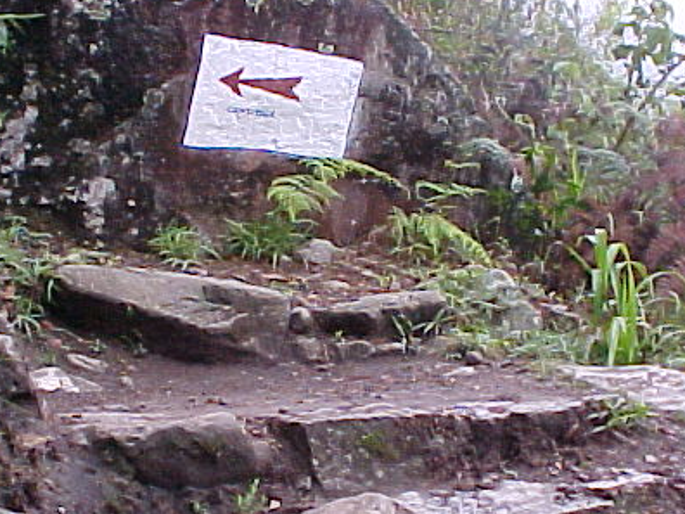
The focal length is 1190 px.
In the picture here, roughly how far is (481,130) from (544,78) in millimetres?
1068

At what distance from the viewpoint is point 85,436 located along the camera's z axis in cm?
332

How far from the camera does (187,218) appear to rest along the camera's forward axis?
539 cm

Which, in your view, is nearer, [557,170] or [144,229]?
[144,229]

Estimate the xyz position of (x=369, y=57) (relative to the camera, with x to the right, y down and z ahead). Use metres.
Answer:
(0.13, -0.99, 5.95)

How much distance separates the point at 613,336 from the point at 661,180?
64.3 inches

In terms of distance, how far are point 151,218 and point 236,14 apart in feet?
3.43

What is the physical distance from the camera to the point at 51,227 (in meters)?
5.16

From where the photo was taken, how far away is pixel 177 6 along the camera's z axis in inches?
215

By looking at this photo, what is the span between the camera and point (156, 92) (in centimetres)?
537

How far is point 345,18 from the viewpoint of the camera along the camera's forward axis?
5.87 metres

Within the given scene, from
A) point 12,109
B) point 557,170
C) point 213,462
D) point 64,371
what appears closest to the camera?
point 213,462

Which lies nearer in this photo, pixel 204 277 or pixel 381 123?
pixel 204 277

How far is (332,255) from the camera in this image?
18.1 feet

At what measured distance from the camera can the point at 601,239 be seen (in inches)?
206

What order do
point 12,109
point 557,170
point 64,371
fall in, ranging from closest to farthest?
1. point 64,371
2. point 12,109
3. point 557,170

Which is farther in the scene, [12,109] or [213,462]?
[12,109]

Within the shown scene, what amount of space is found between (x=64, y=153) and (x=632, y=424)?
2690 millimetres

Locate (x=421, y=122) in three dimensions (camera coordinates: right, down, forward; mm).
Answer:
(398, -684, 6088)

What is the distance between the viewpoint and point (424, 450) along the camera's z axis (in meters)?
3.73

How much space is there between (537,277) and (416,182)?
0.77 metres

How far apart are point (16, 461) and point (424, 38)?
4.33m

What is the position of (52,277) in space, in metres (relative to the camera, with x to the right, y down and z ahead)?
(-1.11, 0.08, 4.52)
